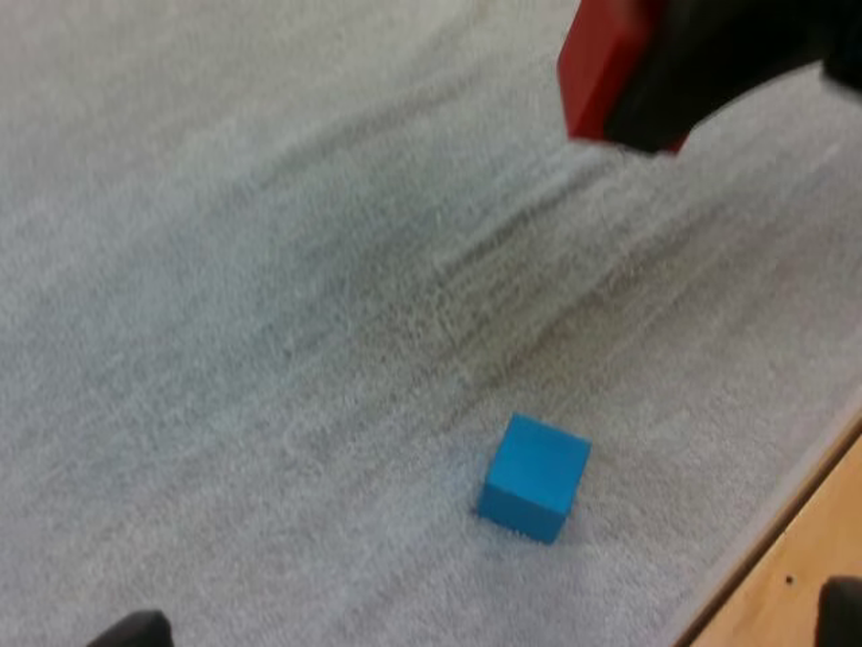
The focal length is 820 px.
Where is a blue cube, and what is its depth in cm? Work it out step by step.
Pixel: (546, 492)
Opposite edges: (493, 463), (573, 495)
Size in the image = sqrt((573 - 493)^2 + (495 - 463)^2) = 86 px
Physical size: about 3.2 cm
Distance from the camera = focal length * physical size / size in the image = 820 * 3.2 / 86 = 30.5 cm
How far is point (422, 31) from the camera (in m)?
0.458
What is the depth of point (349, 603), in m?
0.316
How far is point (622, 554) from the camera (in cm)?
33.4
